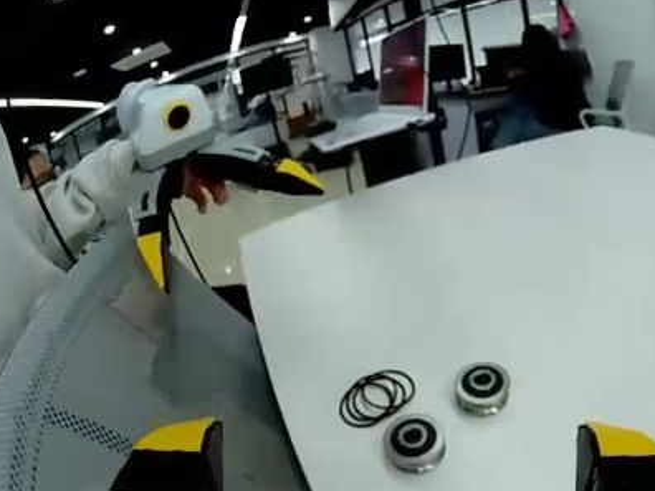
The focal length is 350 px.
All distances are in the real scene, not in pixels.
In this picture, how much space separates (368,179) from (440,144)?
2175 mm

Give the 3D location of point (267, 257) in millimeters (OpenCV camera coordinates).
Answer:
(-97, 18, 551)

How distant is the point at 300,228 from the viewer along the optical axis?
0.619 m

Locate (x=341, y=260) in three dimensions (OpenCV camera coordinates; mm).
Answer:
(19, 20, 479)

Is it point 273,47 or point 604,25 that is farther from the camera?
point 273,47

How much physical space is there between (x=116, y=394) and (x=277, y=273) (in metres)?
0.319

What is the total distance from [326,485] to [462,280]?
0.261 meters

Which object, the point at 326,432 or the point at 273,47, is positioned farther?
the point at 273,47

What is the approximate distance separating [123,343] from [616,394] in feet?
1.242

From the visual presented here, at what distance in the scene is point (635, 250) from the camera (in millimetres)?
307

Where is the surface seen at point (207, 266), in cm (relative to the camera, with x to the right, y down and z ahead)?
(-87.3, 14.8, 242.6)

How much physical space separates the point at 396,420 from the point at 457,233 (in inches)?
12.21

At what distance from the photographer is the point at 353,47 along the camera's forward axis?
17.420 feet

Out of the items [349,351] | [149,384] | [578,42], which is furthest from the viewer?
[578,42]

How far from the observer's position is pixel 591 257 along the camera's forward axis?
1.075 ft

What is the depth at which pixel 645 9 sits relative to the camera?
113.0 cm

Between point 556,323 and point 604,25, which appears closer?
point 556,323

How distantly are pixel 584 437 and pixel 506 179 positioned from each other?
0.616 m

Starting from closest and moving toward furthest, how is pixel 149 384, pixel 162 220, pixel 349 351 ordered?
pixel 149 384 < pixel 162 220 < pixel 349 351

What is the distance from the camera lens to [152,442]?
0.087 m

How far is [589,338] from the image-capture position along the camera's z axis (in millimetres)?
235

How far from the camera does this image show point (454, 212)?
20.68 inches

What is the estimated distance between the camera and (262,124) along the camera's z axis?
3849 millimetres
